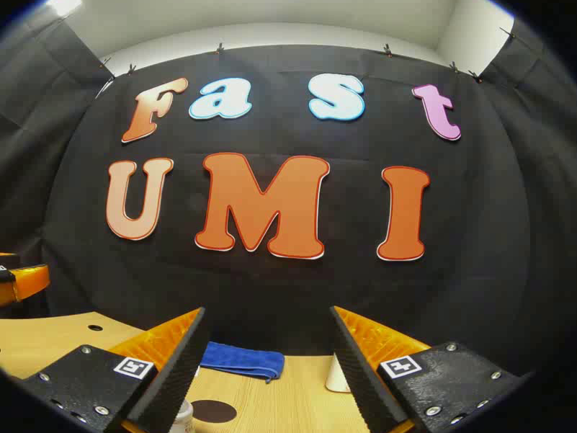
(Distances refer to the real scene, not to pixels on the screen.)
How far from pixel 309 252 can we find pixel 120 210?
1.950ft

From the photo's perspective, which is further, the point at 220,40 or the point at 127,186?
the point at 220,40

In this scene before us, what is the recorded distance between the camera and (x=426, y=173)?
56.9cm

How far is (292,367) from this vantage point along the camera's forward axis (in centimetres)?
49.4

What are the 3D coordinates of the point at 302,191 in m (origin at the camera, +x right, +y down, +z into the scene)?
(0.035, -0.071, 0.571)

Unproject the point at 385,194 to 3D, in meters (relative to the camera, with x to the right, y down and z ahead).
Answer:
(0.252, -0.062, 0.563)

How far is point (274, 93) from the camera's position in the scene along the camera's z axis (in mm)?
659

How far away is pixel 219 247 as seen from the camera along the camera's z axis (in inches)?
22.06

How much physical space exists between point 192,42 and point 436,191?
1374 millimetres

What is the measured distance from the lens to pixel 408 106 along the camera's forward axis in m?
0.62

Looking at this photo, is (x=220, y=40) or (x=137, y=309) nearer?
(x=137, y=309)

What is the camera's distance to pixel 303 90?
2.143 feet

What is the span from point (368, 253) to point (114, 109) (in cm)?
119.2

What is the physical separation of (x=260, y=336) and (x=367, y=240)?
392 millimetres

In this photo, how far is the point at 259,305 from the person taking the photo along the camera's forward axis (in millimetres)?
541

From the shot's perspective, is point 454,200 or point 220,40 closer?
point 454,200

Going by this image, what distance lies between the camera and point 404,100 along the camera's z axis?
62.9cm

